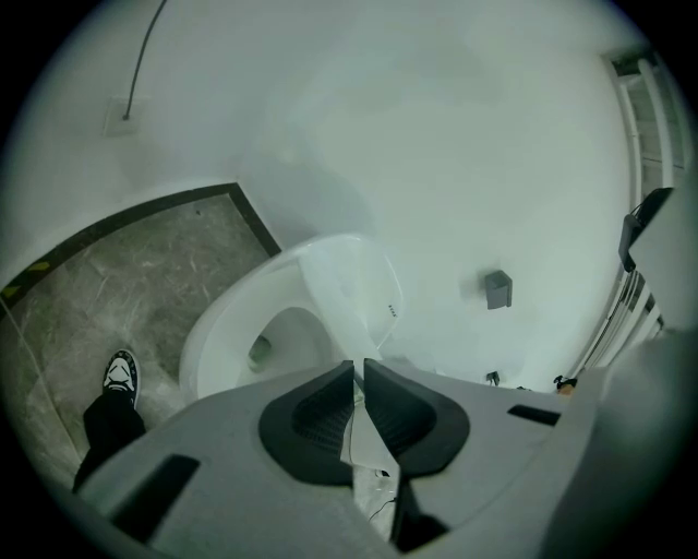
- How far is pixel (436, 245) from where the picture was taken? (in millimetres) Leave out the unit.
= 691
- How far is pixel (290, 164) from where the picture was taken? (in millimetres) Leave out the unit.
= 607
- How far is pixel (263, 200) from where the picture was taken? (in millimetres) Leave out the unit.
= 710
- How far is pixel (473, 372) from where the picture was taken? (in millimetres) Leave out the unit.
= 1151
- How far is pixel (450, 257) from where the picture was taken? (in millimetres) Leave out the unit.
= 706
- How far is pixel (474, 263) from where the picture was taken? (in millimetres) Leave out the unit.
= 697
